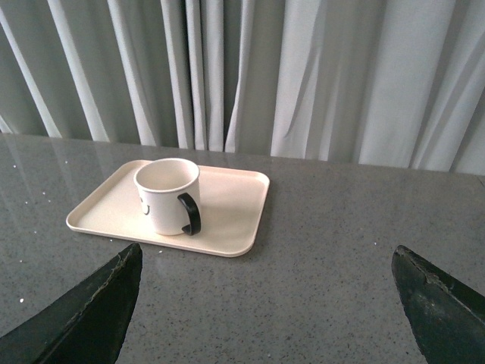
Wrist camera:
[INFO] closest to claw, the mug or the handle at pixel (191, 229): the handle
